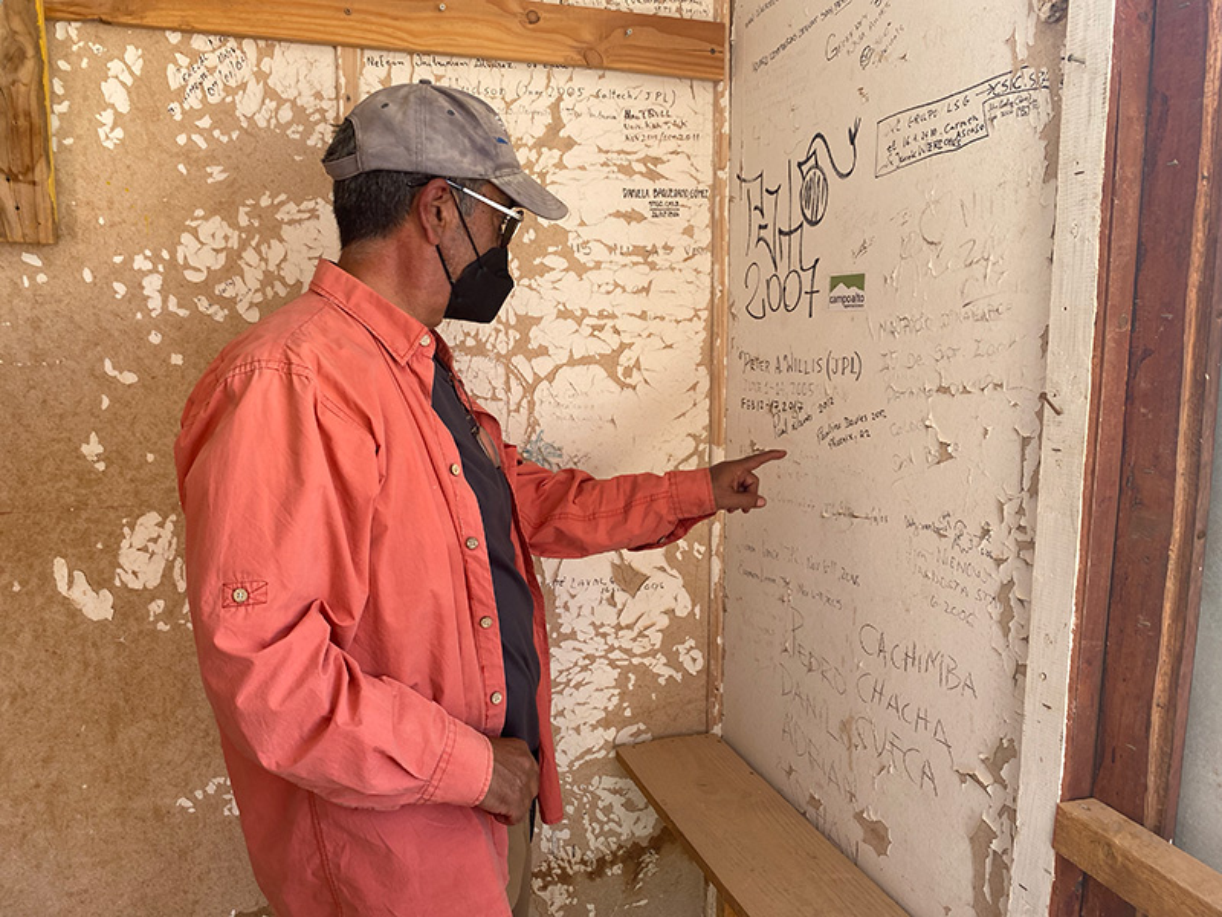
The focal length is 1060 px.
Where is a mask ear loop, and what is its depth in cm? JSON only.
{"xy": [469, 240], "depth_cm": 118.1}
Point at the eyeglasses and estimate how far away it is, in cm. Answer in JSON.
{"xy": [507, 213], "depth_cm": 120.2}
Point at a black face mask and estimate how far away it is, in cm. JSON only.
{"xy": [478, 283], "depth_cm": 121.0}
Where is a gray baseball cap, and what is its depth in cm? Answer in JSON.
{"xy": [439, 142], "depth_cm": 113.8}
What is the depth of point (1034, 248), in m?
1.04
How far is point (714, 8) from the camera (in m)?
1.65
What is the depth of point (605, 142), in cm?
161.6
